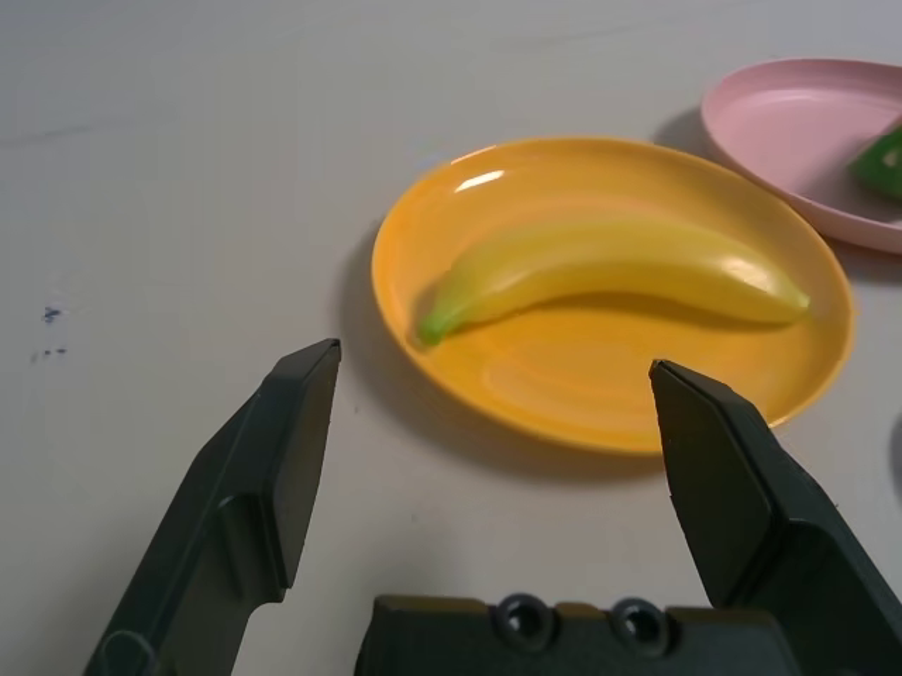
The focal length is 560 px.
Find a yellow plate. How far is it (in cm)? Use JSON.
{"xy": [558, 372], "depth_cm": 21.9}
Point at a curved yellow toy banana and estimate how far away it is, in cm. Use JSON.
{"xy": [684, 264], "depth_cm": 22.8}
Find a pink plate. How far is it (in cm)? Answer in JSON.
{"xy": [787, 123], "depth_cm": 34.2}
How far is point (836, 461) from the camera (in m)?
0.189
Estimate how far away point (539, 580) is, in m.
0.169
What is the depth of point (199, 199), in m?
0.311
